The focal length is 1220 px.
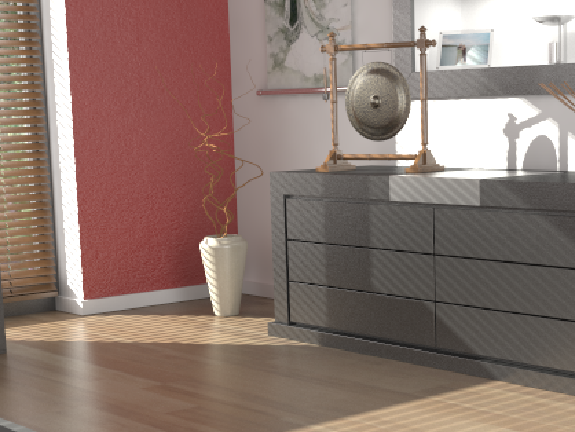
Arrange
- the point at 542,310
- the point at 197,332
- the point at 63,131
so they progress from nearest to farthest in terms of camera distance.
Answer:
the point at 542,310 < the point at 197,332 < the point at 63,131

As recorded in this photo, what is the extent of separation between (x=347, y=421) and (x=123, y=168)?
2.34m

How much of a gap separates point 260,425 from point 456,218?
3.18ft

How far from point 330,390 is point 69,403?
0.76 meters

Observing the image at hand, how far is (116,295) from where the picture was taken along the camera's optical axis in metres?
5.28

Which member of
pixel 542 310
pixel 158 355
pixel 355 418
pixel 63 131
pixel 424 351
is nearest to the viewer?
pixel 355 418

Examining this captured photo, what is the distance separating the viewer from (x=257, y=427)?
321 cm

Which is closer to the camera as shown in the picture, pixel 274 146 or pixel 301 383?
pixel 301 383

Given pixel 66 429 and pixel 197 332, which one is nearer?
pixel 66 429

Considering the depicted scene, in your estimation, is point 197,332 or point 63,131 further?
point 63,131

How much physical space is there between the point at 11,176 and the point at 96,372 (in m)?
1.50

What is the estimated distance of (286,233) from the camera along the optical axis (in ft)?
14.6

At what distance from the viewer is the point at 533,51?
4506 mm

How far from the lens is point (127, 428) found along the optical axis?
10.7 feet

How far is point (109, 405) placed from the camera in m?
3.53

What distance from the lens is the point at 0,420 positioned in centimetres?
263

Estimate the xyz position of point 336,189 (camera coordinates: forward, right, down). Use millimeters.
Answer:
(4199, 168, -91)

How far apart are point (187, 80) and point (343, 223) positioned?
154 centimetres

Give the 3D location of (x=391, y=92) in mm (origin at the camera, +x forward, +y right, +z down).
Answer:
(4279, 364, -428)

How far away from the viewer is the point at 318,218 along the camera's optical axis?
4.29 metres

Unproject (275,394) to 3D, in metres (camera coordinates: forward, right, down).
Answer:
(3.58, -0.03, 0.52)

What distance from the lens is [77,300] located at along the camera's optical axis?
518 centimetres

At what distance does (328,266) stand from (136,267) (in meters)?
1.33
